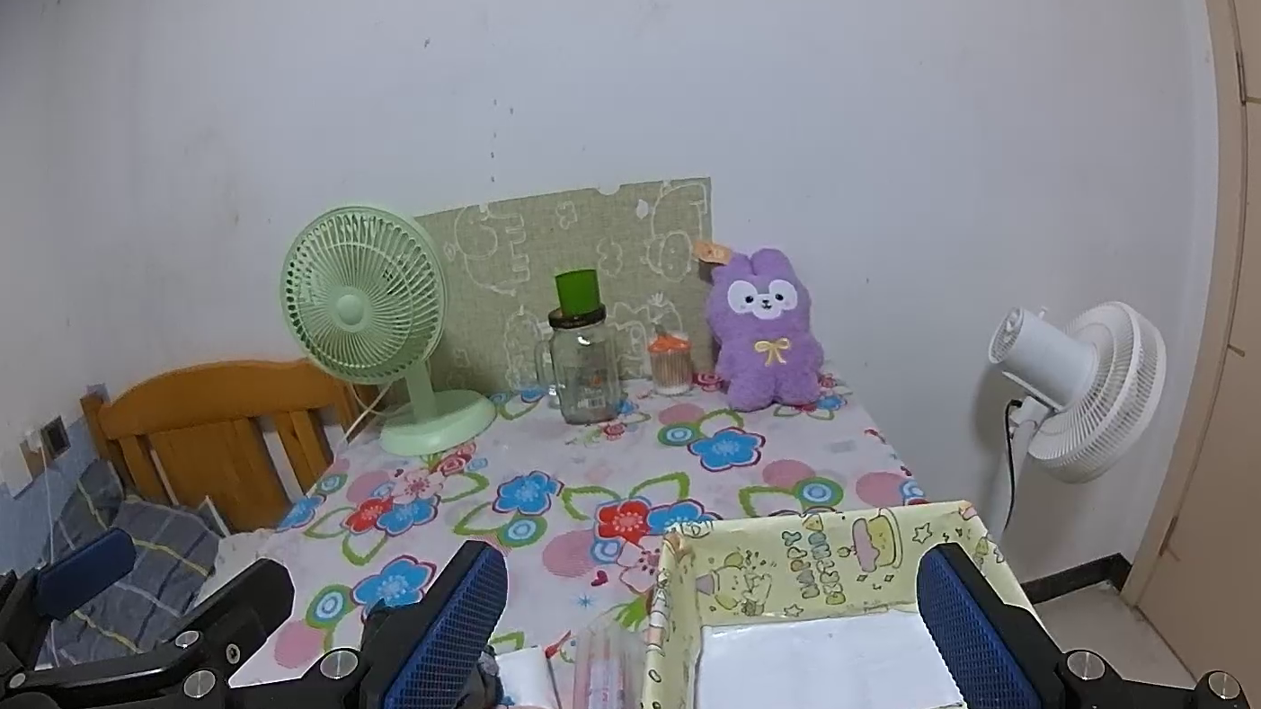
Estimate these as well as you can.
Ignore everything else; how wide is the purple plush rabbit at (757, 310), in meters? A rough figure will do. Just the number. 0.12
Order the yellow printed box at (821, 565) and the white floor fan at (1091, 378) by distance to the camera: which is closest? yellow printed box
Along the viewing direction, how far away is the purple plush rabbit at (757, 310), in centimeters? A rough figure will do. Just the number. 69
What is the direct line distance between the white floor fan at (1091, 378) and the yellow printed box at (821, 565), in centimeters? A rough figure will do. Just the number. 59
